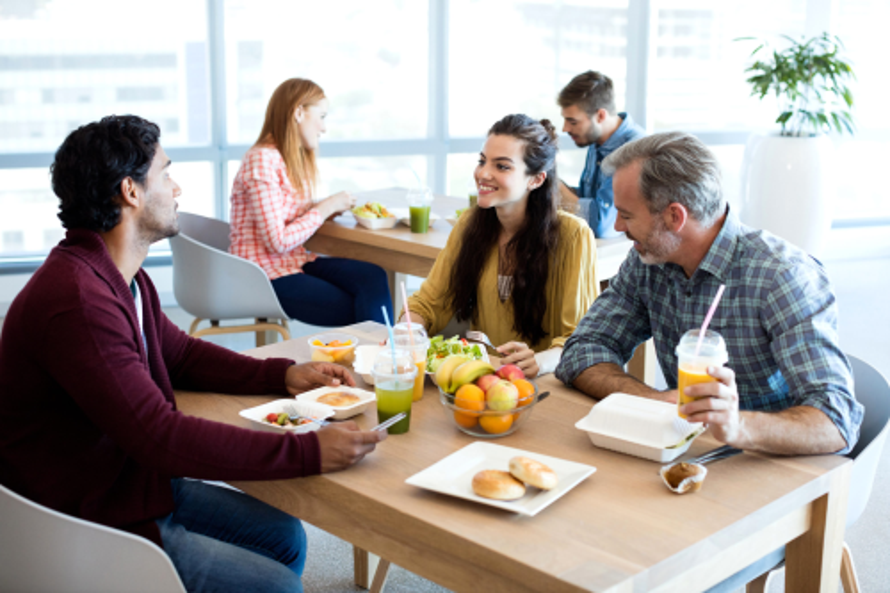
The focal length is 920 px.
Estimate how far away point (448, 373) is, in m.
1.668
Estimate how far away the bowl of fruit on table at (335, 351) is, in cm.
199.1
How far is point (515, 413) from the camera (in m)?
1.595
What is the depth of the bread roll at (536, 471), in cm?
137.2
